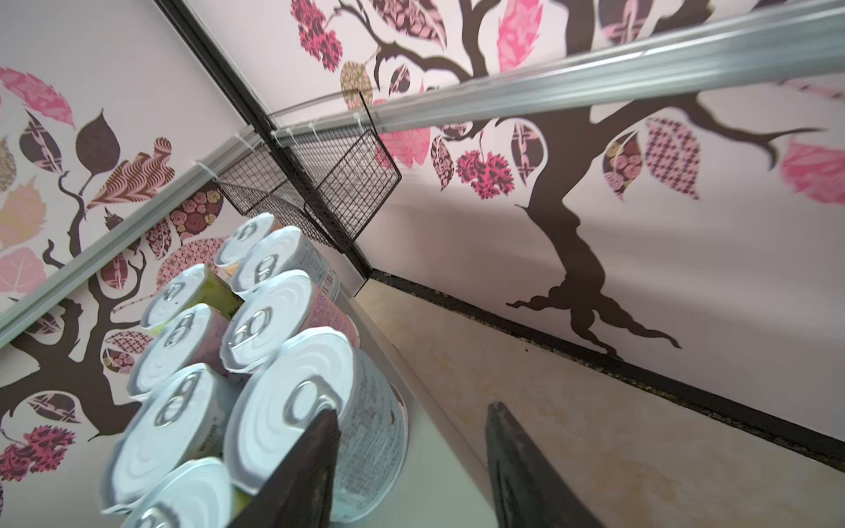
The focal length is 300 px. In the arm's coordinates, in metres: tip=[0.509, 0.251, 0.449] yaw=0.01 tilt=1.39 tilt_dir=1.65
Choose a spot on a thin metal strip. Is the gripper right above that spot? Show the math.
Thin metal strip: pixel (752, 45)
Spot straight below the gripper: (471, 495)
Offset right in the picture ≈ 0.217 m
Offset up in the picture ≈ 0.158 m
Picture right, in the arm's axes = (cos(yaw), sin(yaw)) = (cos(0.01), sin(0.01)) = (1.000, 0.010)
Picture up, in the arm's axes = (-sin(yaw), cos(yaw)) = (-0.010, 1.000)
Move = offset right · picture right + offset up · picture up = 0.217 · (1.000, 0.010) + 0.158 · (-0.010, 1.000) = (0.215, 0.160) m
New position = tip + move = (0.509, 0.251) + (0.215, 0.160) = (0.724, 0.411) m
Length of the move = √(0.215² + 0.160²) = 0.268 m
Lined up (within 0.02 m)? 0.268 ≥ 0.02, so no
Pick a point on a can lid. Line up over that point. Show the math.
Can lid: pixel (303, 380)
Spot straight below the gripper: (471, 495)
Offset right in the picture ≈ -0.066 m
Offset up in the picture ≈ 0.038 m
Picture right, in the arm's axes = (cos(yaw), sin(yaw)) = (cos(0.01), sin(0.01)) = (1.000, 0.010)
Picture up, in the arm's axes = (-sin(yaw), cos(yaw)) = (-0.010, 1.000)
Move = offset right · picture right + offset up · picture up = -0.066 · (1.000, 0.010) + 0.038 · (-0.010, 1.000) = (-0.066, 0.037) m
New position = tip + move = (0.509, 0.251) + (-0.066, 0.037) = (0.443, 0.288) m
Length of the move = √((-0.066)² + 0.037²) = 0.076 m
Lined up to begin with (within 0.02 m)? 0.076 ≥ 0.02, so no
